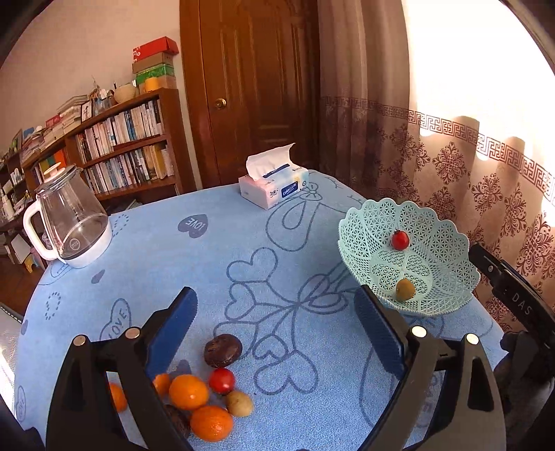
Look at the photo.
If I'm looking through this camera, how far away is the blue heart-printed cloth @ (x=243, y=243)? Roughly is fine. Tell me briefly. That's 0.34 m.
If I'm looking through this camera, how far away is pixel (x=214, y=313)? Roughly is fine. Tell me briefly. That's 0.24 m.
If I'm looking through this camera, how far away is the mint lattice plastic basket @ (x=447, y=250)? Roughly is fine. Tell me briefly. That's 0.25 m.
If I'm looking through this camera, how far away is pixel (x=334, y=249)? Roughly is fine. Tell me briefly. That's 0.32 m.
If I'm looking through this camera, how far away is the white-and-blue tissue pack @ (x=274, y=189)? Roughly is fine. Tell me briefly. That's 0.41 m.
If I'm looking through this camera, how far away is pixel (x=448, y=161)? Roughly is fine. Tell me briefly. That's 0.50 m.
Along the viewing direction, how far away is pixel (x=329, y=262)? Roughly is fine. Tell me briefly. Approximately 0.30 m.
